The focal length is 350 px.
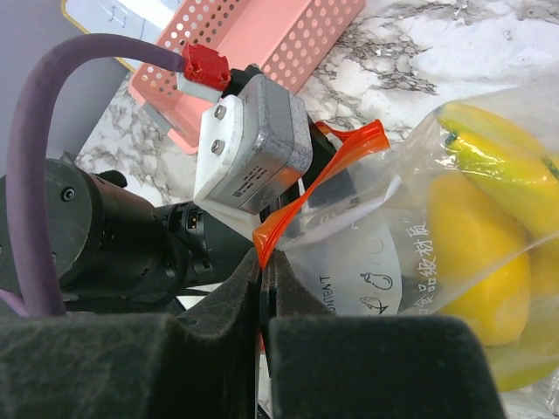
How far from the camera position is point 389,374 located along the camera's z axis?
0.031m

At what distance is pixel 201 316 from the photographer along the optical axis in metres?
0.076

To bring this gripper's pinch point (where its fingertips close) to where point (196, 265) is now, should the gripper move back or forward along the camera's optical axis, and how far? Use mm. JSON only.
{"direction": "forward", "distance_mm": 55}

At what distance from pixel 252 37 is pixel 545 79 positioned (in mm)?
373

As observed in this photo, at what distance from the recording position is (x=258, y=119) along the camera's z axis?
0.397 ft

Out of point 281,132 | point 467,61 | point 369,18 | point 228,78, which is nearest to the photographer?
point 281,132

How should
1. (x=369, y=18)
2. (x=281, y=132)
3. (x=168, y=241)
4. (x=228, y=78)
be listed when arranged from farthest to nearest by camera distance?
(x=369, y=18), (x=168, y=241), (x=228, y=78), (x=281, y=132)

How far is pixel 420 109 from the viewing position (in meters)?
0.358

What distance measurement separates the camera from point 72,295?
0.497ft

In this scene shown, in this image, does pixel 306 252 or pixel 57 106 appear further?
pixel 57 106

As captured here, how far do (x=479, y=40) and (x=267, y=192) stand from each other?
1.091ft

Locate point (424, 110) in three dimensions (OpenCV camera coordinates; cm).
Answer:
(15.0, -10.5, 35.6)

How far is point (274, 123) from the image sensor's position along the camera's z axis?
123 mm

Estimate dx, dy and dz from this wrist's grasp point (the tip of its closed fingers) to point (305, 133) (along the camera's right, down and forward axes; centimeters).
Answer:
(1.6, -4.9, -1.5)

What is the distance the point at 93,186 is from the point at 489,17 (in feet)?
1.316

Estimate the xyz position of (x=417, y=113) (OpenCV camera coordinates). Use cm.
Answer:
(14.3, -10.2, 35.9)

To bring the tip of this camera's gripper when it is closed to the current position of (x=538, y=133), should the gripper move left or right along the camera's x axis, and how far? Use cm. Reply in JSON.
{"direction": "right", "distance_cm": 23.4}

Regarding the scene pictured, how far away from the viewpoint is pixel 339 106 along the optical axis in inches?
16.07

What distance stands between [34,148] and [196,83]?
0.236 ft

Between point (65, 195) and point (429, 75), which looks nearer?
point (65, 195)

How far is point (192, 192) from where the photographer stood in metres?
0.495

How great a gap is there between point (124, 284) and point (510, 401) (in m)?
0.297

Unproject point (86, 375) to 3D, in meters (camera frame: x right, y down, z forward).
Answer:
(-0.018, 0.015, 0.031)

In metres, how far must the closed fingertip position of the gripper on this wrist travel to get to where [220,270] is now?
0.065

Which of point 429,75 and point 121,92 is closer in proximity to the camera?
point 429,75

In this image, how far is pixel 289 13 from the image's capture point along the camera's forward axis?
0.484 metres

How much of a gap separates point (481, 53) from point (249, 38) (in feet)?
1.044
